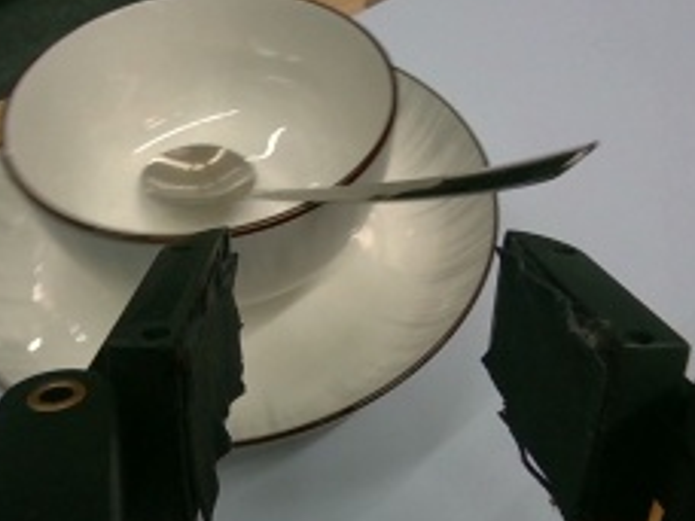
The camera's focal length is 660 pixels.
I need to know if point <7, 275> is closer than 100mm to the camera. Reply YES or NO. NO
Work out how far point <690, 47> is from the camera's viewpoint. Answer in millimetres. 322
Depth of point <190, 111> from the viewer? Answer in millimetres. 231
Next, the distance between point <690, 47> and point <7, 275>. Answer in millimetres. 313
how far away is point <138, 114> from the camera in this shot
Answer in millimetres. 222
